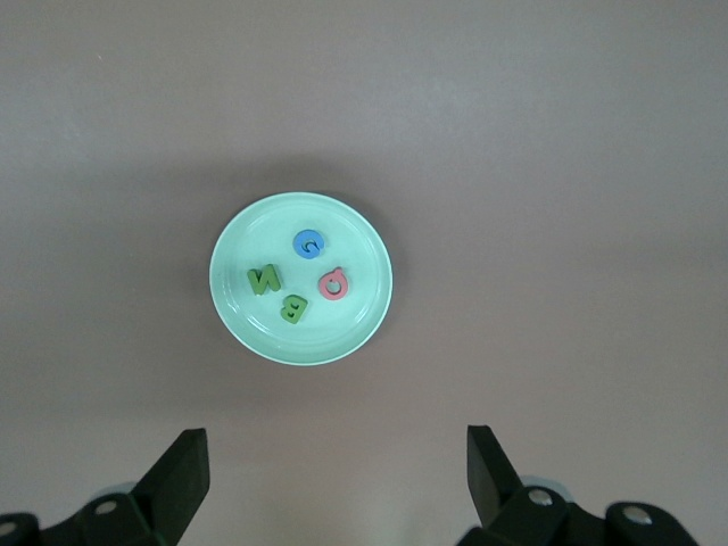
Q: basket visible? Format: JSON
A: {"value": false}
